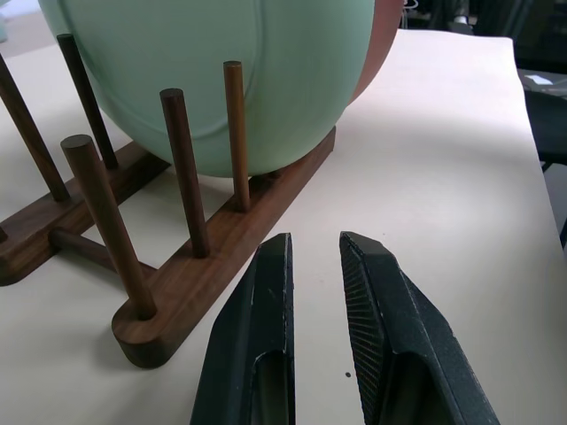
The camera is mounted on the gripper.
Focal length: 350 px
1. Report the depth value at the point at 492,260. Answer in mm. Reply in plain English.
The distance between the lens and the point at 492,260 is 195 millimetres.
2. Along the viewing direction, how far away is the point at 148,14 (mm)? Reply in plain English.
The estimated depth of the point at 148,14 from the camera is 162 millimetres.
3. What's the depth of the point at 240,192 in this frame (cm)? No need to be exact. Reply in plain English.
In this image, the depth of the point at 240,192 is roughly 18 centimetres.
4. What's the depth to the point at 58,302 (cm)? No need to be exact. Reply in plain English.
The point at 58,302 sits 17 centimetres from the camera.
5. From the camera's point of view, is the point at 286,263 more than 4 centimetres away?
Yes
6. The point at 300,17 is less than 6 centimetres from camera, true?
No
